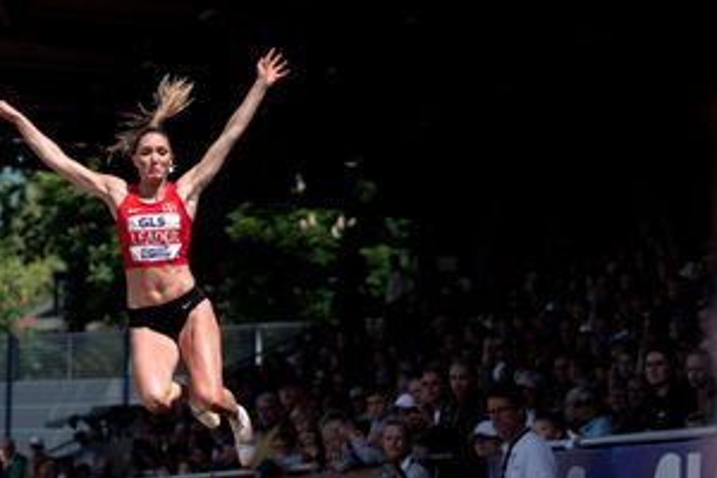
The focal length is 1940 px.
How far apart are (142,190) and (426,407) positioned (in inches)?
232

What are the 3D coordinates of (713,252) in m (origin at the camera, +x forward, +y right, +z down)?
(19.87, 3.63, 0.13)

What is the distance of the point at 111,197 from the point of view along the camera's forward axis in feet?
39.8

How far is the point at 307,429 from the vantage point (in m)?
19.5

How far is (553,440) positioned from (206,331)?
315 centimetres

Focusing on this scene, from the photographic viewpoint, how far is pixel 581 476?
45.4 ft

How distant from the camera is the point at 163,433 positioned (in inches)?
1178

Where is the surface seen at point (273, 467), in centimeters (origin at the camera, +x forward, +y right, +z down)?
(1895, -83, 223)

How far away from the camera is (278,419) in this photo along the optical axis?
21291 millimetres

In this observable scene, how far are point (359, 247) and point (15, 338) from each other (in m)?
8.28

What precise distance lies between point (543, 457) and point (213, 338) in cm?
258

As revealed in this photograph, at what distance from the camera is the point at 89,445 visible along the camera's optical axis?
117 ft

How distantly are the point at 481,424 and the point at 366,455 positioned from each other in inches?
61.7

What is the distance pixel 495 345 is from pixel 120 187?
30.5ft

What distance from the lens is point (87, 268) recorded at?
51.6 metres

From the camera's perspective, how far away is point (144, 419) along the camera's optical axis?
113 feet

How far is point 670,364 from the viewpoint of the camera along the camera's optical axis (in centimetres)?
1421

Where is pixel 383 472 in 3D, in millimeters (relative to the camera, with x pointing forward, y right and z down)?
(16031, 208, 1929)
